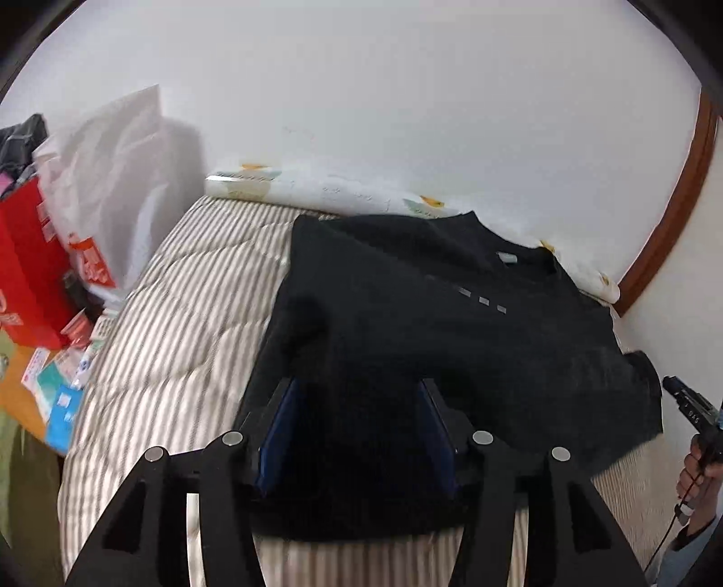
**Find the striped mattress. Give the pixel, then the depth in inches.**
(180, 325), 7.4 in

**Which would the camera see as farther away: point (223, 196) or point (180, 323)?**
Point (223, 196)

